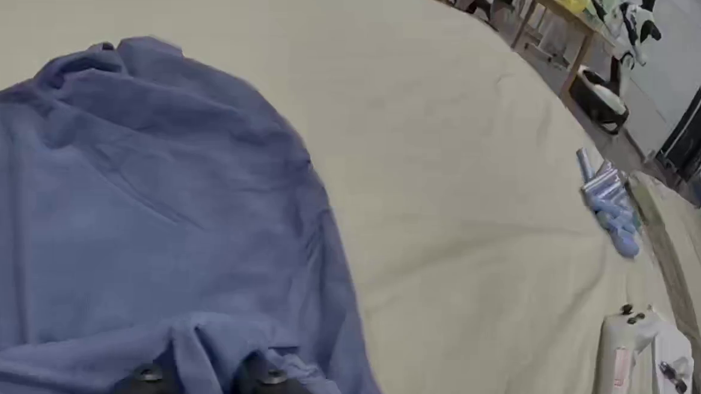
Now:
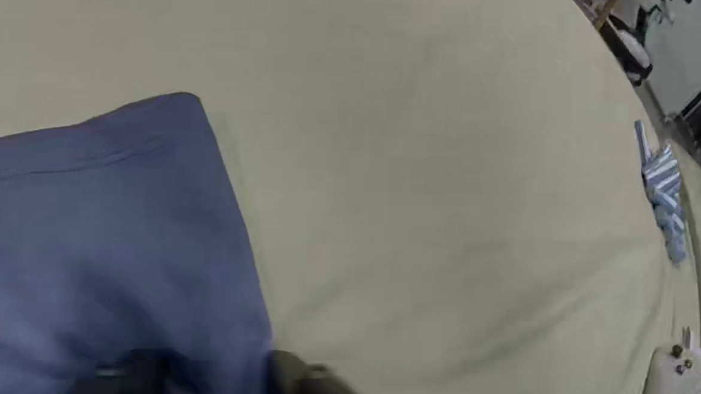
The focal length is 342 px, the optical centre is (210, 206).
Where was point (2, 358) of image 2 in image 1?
[100, 256]
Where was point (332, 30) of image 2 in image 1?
[302, 98]
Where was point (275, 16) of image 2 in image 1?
[265, 89]
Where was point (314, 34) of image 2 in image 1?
[290, 101]
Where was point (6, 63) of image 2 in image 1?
hidden
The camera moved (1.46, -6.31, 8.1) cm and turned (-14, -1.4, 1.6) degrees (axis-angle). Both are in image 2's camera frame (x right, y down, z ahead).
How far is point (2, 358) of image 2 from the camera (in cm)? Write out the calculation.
In image 1: (100, 256)
Lens distortion: too large to triangulate
Estimated depth ≈ 8.9 cm
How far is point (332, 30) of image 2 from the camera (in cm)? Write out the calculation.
In image 1: (302, 98)
Lens distortion: too large to triangulate
Estimated depth ≈ 16.8 cm
